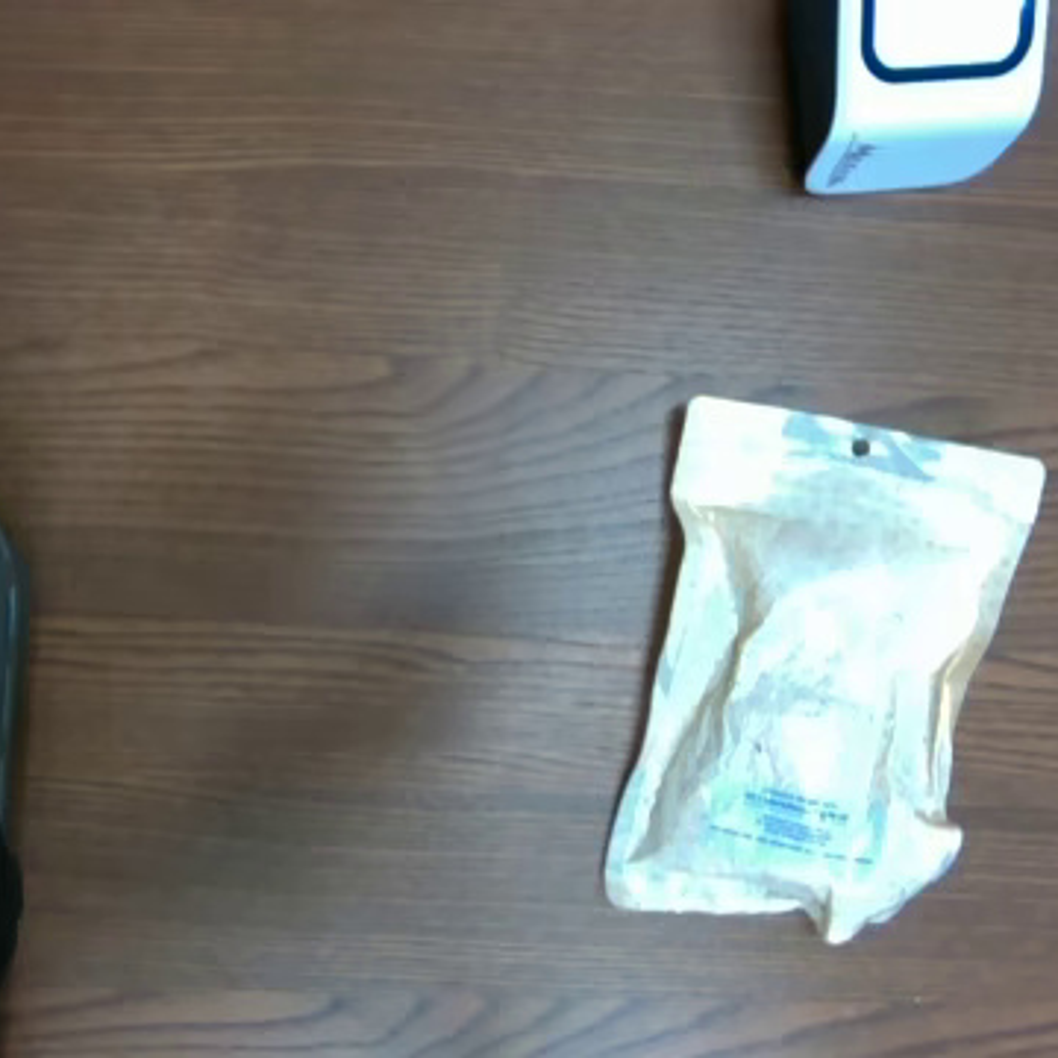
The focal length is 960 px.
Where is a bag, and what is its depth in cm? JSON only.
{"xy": [856, 524], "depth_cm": 42.1}
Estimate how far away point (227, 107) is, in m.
0.435
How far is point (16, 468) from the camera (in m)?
0.421
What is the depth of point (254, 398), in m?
0.430
